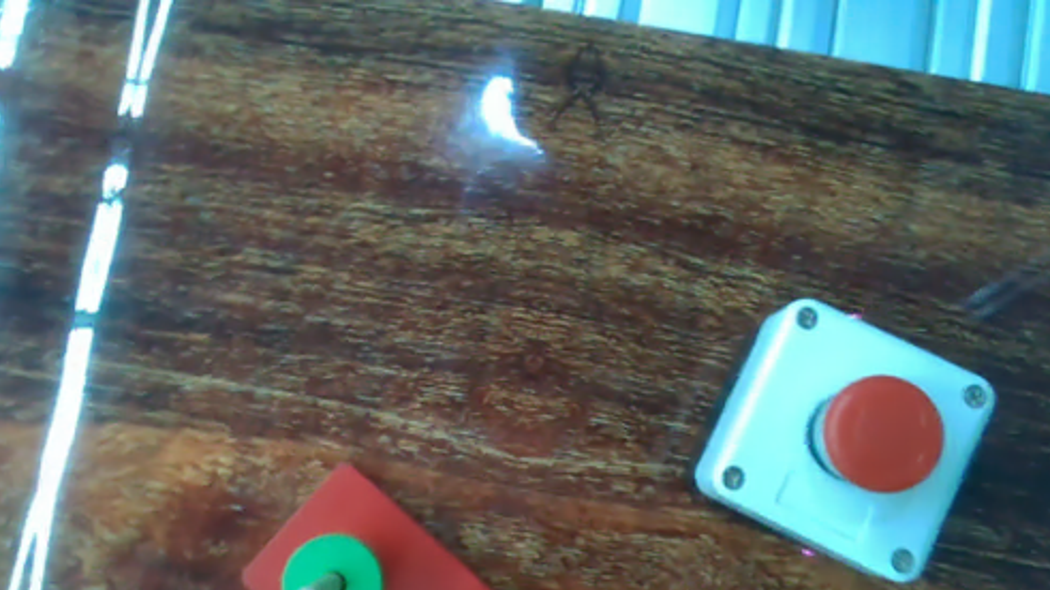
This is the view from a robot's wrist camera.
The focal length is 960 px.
To fix the centring error on the green disc, should the camera be rotated left or right?
=> left
Would the green disc be in the half of this photo touching the neighbouring image if the neighbour went on the left?
=> yes
If the screen darkens row by row starting at the bottom, which of the green disc or the red push button at pixel column 884, row 420 goes dark first?
=> the green disc
